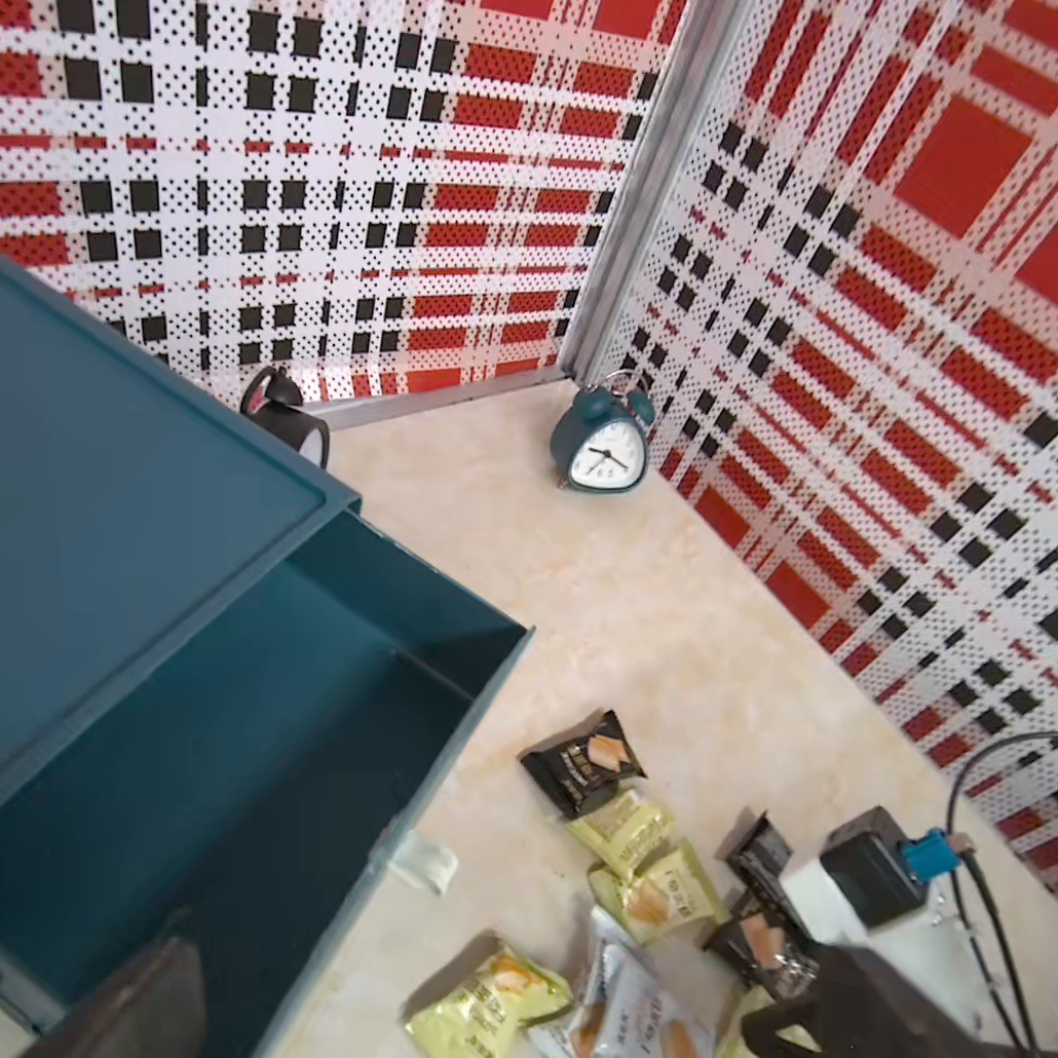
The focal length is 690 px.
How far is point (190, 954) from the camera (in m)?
0.099
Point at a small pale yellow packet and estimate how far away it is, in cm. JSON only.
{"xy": [465, 1029], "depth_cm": 36.7}
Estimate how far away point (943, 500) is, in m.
0.606
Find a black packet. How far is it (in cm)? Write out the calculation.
Position in the image: (575, 782)
Opposite edges: (543, 789), (629, 745)
Size in the image = sqrt((629 - 543)**2 + (789 - 745)**2) = 97 px
True size ~ 7.1 cm
Depth = focal length * true size / size in the image = 690 * 7.1 / 97 = 50.5 cm
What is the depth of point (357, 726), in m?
0.302
